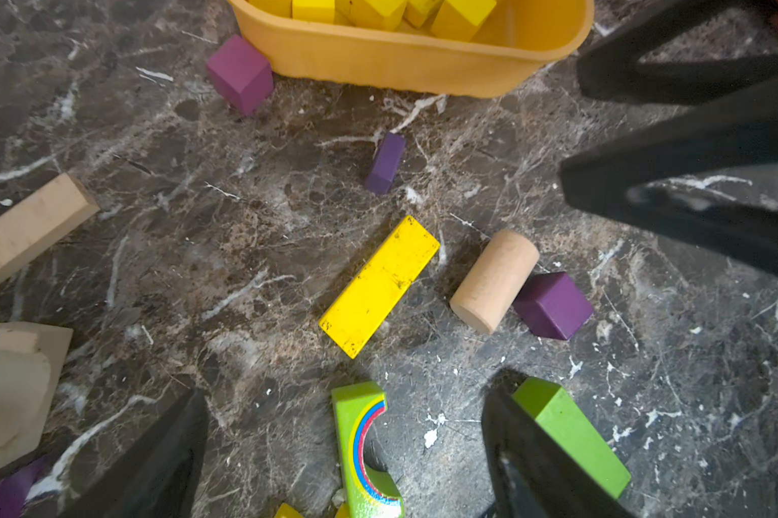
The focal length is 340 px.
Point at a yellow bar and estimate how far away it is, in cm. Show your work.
Location: (360, 308)
Opposite edges: (335, 341), (423, 228)
Size in pixels = √((423 - 335)² + (341 - 228)²) = 143 px
Actual size ≈ 8.8 cm
Distance = focal length × actual size / size in pixels = 340 × 8.8 / 143 = 20.9 cm
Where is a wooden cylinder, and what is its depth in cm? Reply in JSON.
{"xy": [488, 289], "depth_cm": 20.9}
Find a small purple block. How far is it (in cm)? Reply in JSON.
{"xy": [239, 69], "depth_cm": 21.9}
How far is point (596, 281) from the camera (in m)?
0.25
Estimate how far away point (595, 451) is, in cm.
19.5
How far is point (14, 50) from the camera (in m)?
0.23
